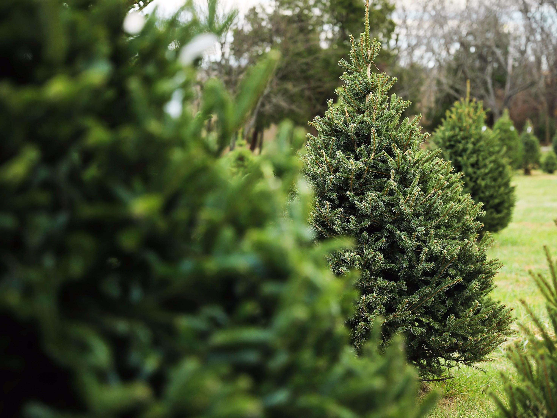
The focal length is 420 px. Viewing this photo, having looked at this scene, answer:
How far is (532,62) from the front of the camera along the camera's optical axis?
1464 inches

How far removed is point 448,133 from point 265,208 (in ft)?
27.6

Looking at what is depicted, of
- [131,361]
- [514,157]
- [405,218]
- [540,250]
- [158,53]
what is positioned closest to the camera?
[131,361]

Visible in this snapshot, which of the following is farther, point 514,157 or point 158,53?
point 514,157

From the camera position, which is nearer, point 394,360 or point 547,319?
point 394,360

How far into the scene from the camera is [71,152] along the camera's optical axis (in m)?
0.98

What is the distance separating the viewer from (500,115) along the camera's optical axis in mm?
39613

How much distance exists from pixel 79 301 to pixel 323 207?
2.45 meters

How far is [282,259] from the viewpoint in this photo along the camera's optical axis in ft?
3.37

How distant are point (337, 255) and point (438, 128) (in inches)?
287

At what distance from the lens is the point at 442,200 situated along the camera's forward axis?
317 centimetres

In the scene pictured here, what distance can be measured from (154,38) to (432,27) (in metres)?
37.8

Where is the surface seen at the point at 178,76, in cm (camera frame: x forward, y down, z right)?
(116, -36, -27)

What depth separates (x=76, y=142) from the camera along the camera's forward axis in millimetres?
1009

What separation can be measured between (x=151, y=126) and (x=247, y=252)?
38 cm

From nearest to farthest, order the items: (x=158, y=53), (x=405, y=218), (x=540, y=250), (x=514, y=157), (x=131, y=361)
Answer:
(x=131, y=361)
(x=158, y=53)
(x=405, y=218)
(x=540, y=250)
(x=514, y=157)

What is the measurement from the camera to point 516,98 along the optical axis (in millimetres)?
44335

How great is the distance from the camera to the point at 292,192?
11.7 feet

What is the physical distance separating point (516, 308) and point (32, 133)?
687 centimetres

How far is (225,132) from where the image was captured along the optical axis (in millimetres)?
1131

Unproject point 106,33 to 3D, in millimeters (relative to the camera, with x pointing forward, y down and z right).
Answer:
(1121, -458, -447)

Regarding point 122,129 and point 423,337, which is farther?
point 423,337

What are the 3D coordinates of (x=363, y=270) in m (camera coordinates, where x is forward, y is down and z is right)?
(3.13, 0.46, 0.63)
